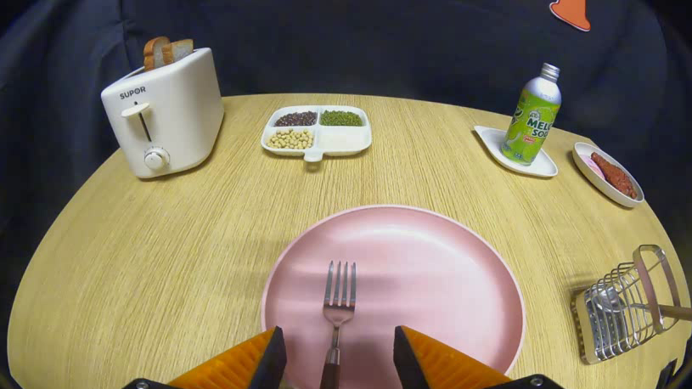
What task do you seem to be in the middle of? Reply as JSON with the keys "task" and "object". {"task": "picking up or placing a utensil on a plate", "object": "fork"}
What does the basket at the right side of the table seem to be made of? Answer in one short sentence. It seems to be made of metal wire.
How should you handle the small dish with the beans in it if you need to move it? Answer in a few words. Keep it level to avoid spills.
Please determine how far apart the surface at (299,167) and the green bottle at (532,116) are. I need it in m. 0.337m
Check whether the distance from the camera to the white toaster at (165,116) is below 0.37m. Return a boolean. True
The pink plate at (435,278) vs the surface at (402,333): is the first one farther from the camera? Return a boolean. True
